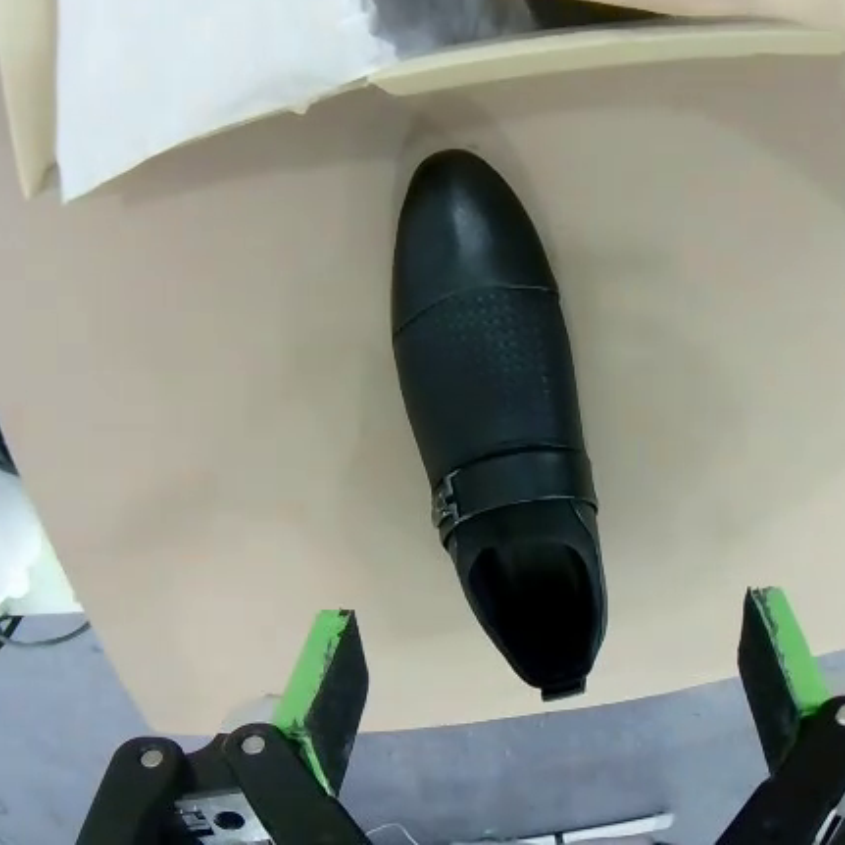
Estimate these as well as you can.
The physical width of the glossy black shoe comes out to 8 cm.
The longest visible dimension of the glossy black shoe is 25 cm.
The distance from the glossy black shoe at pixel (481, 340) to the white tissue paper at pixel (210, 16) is 17 cm.
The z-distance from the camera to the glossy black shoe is 31 cm.
